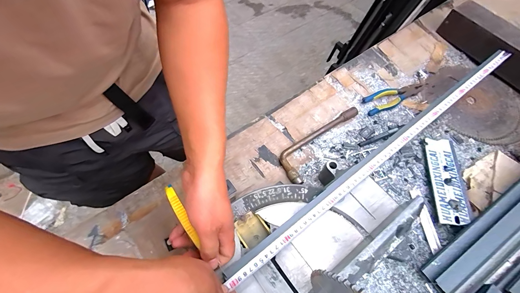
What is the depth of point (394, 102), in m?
0.65
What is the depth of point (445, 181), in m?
0.53
